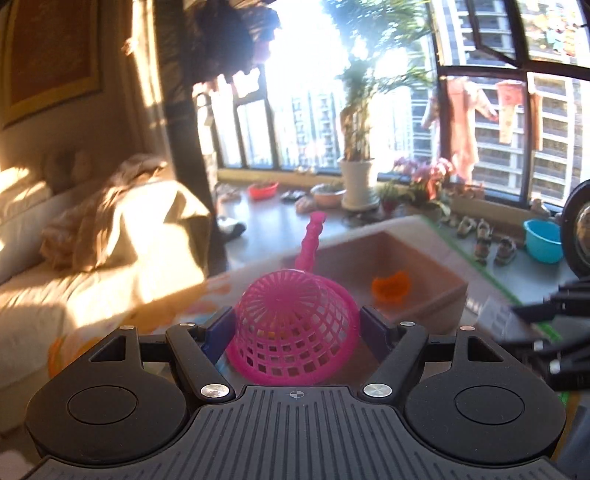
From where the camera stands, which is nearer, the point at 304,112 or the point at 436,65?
the point at 436,65

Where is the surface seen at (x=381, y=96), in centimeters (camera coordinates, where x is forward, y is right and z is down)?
(196.9, 69.8, -121.3)

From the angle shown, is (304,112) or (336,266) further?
(304,112)

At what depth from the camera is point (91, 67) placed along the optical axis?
1042mm

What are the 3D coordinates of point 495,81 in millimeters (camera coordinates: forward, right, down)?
(1333, 1423, -1162)

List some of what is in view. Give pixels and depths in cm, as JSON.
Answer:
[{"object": "pink strainer", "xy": [295, 325], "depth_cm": 12.7}]

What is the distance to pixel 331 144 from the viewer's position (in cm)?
276.5

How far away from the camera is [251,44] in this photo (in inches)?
70.62

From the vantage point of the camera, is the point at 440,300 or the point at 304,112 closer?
the point at 440,300

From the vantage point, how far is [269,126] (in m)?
3.153

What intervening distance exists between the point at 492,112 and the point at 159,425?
228.5 cm

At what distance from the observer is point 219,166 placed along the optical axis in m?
4.135

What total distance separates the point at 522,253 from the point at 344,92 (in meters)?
1.738

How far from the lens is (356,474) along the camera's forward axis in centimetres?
3.5

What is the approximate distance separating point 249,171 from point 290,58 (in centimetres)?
160.3

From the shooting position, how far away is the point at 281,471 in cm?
3.6

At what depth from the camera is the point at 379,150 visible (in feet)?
7.042

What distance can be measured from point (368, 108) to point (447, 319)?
6.560 feet
